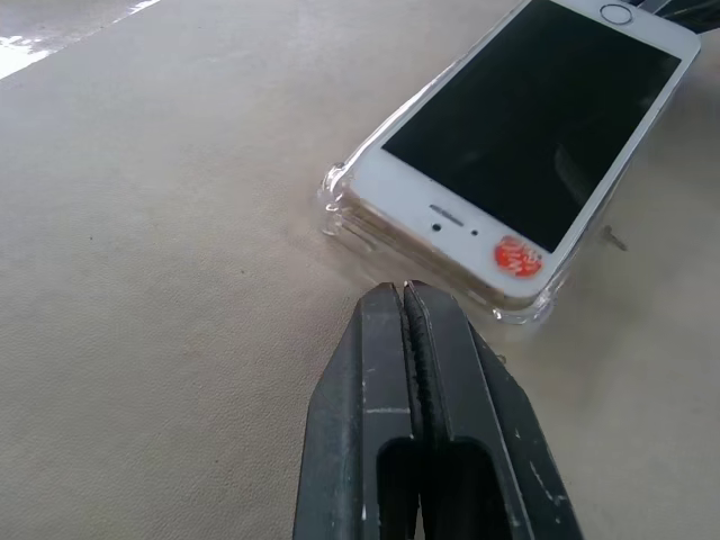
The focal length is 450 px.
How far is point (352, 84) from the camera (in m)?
0.140
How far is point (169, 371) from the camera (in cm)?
9.3
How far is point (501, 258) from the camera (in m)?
0.103
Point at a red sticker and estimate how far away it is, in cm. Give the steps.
Location: (515, 258)
Edges: (497, 244), (536, 273)
Apparent size = √((536 − 497)² + (273 − 244)²) = 49 px
Physical size ≈ 1.1 cm
Distance = focal length × physical size ÷ apparent size = 450 × 1.1 ÷ 49 = 10.1 cm
